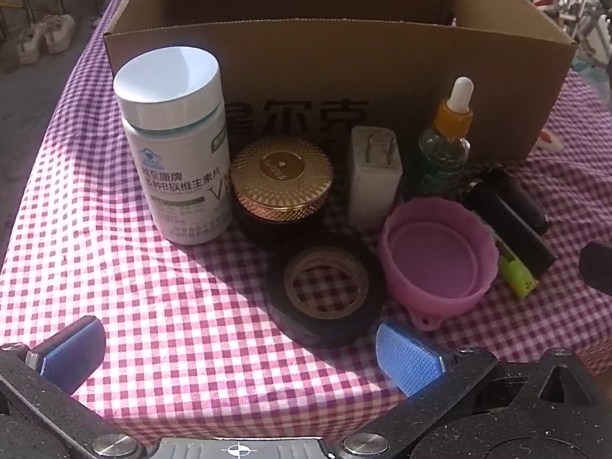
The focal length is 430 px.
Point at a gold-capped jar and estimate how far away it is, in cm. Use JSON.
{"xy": [282, 179], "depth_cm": 21.9}
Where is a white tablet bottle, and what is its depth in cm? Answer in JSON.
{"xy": [168, 92], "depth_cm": 16.8}
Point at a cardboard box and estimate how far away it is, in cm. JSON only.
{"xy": [329, 33], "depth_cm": 20.6}
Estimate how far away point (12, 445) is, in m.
0.055
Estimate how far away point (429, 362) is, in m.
0.098
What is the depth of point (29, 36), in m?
1.327
